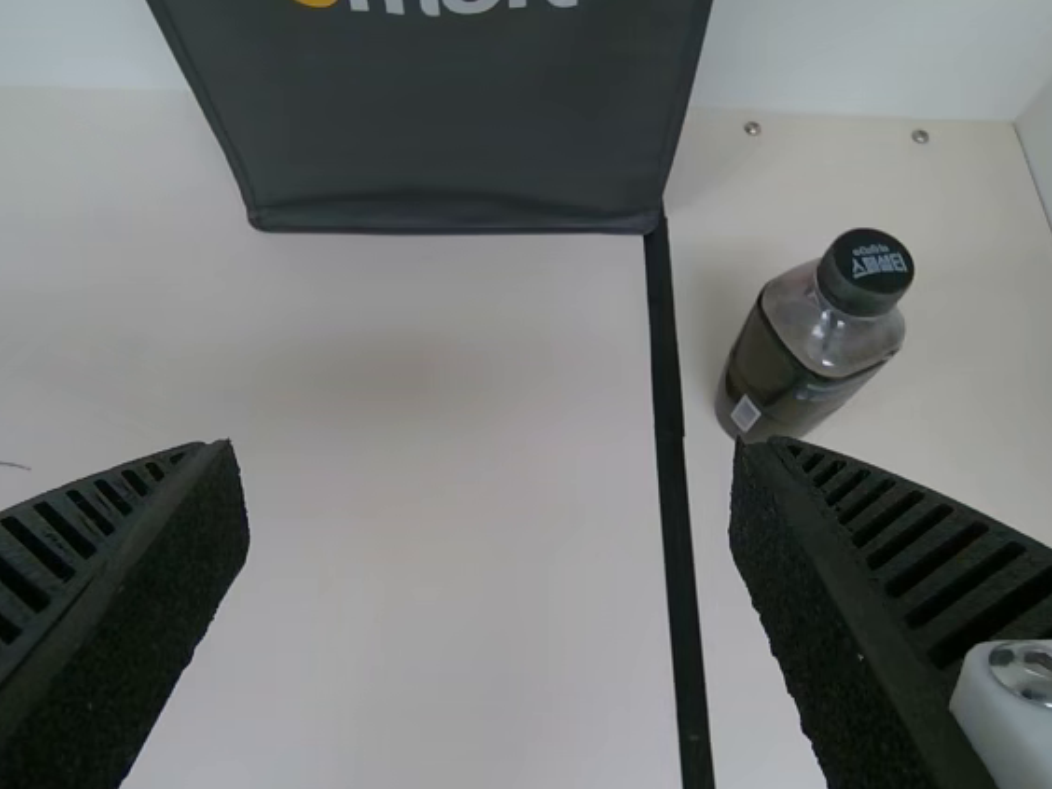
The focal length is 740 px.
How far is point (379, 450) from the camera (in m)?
0.459
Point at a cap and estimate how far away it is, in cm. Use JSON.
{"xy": [864, 273], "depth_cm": 33.0}
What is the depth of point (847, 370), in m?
0.364
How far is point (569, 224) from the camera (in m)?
0.528
